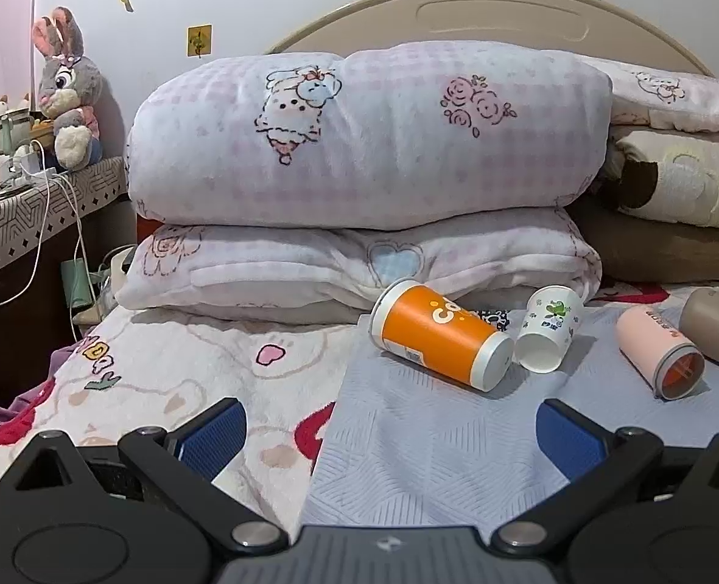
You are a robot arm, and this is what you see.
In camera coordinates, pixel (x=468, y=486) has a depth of thirty-three centimetres.
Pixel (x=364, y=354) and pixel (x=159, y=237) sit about thirty-three centimetres from each other.
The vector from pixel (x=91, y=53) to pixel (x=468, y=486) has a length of one hundred fifty-three centimetres.
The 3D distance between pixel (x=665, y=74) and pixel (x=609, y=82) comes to twenty-five centimetres.
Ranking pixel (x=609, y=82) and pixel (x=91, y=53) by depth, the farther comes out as pixel (x=91, y=53).
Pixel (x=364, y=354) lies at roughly fifty-two centimetres from the camera.
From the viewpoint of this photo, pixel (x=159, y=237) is fifty-eight centimetres away.
